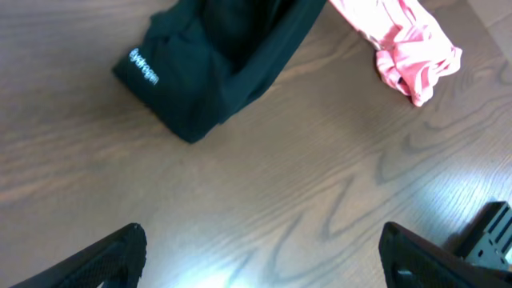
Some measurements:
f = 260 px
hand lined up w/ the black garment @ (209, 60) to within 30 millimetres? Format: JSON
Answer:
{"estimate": false}
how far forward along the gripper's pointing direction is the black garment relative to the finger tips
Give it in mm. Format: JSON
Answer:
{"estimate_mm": 273}
